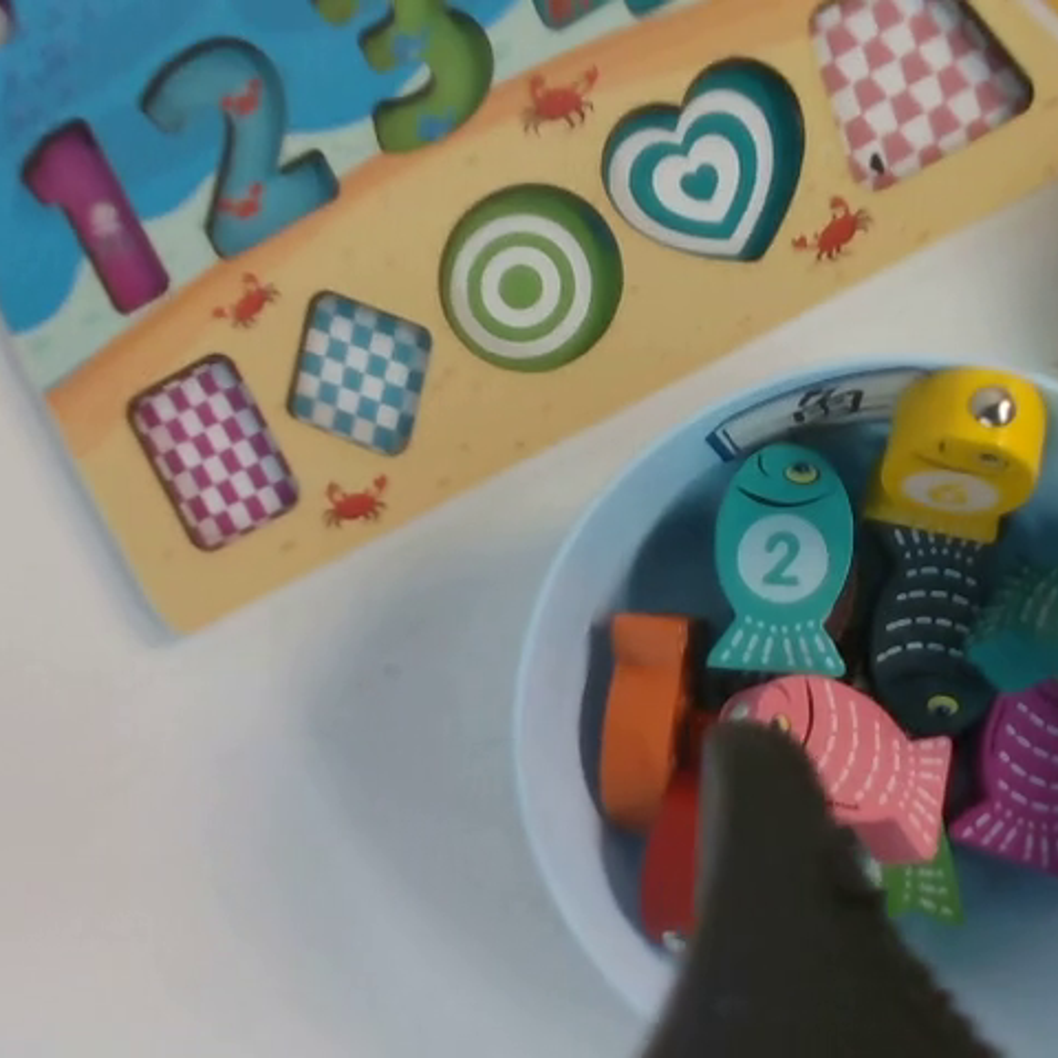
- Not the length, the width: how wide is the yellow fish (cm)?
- 2.3 centimetres
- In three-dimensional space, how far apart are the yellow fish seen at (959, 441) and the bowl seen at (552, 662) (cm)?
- 7.4 centimetres
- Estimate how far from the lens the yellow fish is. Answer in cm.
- 20.5 centimetres
